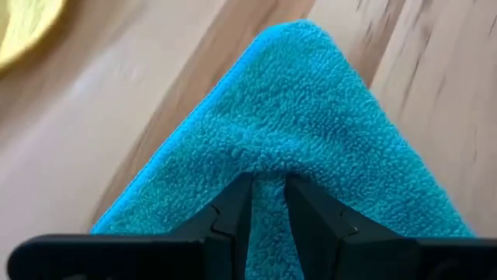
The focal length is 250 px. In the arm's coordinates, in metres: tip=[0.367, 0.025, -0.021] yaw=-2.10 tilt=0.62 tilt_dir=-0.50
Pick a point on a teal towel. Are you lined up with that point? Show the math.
Teal towel: pixel (295, 148)
Where the gripper would land if it went straight down: (273, 186)
Error right in the picture ≈ 0.009 m
Error up in the picture ≈ 0.014 m
Picture right, in the arm's axes = (cos(yaw), sin(yaw)) = (cos(-2.10), sin(-2.10)) = (-0.505, -0.863)
Picture up, in the arm's axes = (-sin(yaw), cos(yaw)) = (0.863, -0.505)
Move = error right * picture right + error up * picture up = 0.009 * (-0.505, -0.863) + 0.014 * (0.863, -0.505) = (0.008, -0.015) m
Target = tip + move = (0.367, 0.025) + (0.008, -0.015) = (0.375, 0.010) m
Distance to move = sqrt(0.008^2 + (-0.015)^2) = 0.017 m
Lined up (within 0.02 m)? 0.017 < 0.02, so yes
